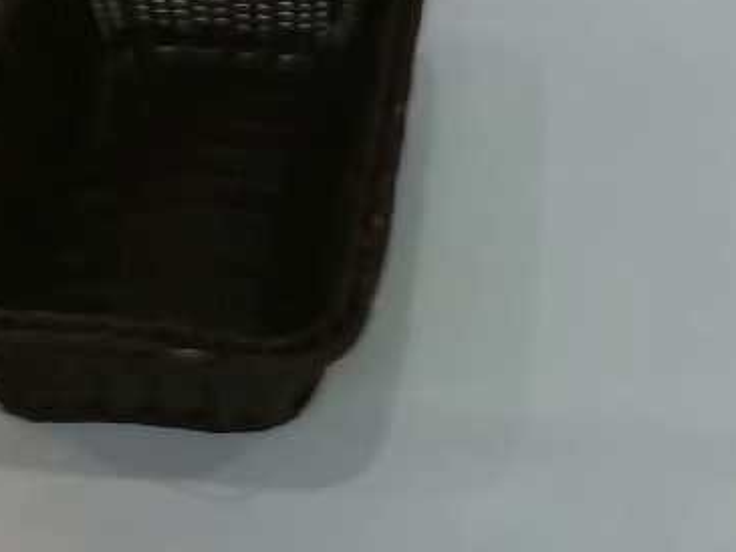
Out of the spot at pixel [454, 470] and the black basket at [146, 164], the one further from the camera is the black basket at [146, 164].
The camera depth at the spot at pixel [686, 268] is 60.7 centimeters.
In this image, the depth of the spot at pixel [553, 476] is roughly 53.5 centimeters.
Checking the spot at pixel [730, 480] against the spot at pixel [555, 115], the one with less depth is the spot at pixel [730, 480].
From the lens, the spot at pixel [412, 331] is about 58.2 centimeters away.
Going straight from the spot at pixel [553, 476] to the black basket at [146, 164] covers 27.0 centimeters.
The camera sees the spot at pixel [557, 105] at a depth of 67.5 centimeters.
